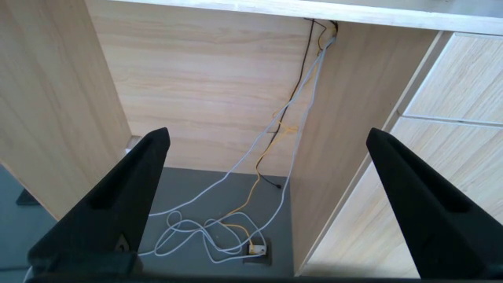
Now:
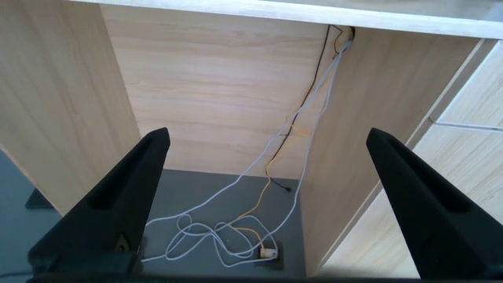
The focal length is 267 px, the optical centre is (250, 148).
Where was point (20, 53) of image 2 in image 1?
[0, 47]
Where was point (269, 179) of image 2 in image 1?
[259, 176]
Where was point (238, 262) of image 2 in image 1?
[227, 258]
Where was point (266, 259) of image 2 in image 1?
[255, 255]
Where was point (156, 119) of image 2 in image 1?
[146, 117]
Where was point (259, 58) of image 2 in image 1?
[245, 55]
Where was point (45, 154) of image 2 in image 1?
[28, 149]
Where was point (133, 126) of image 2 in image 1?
[122, 123]
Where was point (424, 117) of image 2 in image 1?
[393, 110]
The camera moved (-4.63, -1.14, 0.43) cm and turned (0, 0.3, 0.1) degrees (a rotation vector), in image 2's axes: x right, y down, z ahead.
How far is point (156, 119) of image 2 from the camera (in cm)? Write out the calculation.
Same point in image 1: (146, 117)
Lens distortion: small
Corrected for the turn = (146, 117) rotated by (0, -0.3, -0.1) degrees = (144, 117)
Disparity in x = 144 - 156 = -12 px
Pixels from centre = 144 - 250 = -106 px
Depth = (focal length · move right - pixels from centre · move ahead) / disparity = (267 · (-4.63) - (-106) · 0.43) / (-12) = (-1236.21 - (-45.58)) / (-12) = -1190.63 / (-12) = 99.2 cm
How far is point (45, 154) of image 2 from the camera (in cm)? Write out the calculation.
Same point in image 1: (28, 149)
Lens distortion: small
Corrected for the turn = (28, 149) rotated by (0, -0.3, -0.1) degrees = (26, 149)
Disparity in x = 26 - 45 = -19 px
Pixels from centre = 26 - 250 = -224 px
Depth = (focal length · move right - pixels from centre · move ahead) / disparity = (267 · (-4.63) - (-224) · 0.43) / (-19) = (-1236.21 - (-96.32)) / (-19) = -1139.89 / (-19) = 60.0 cm
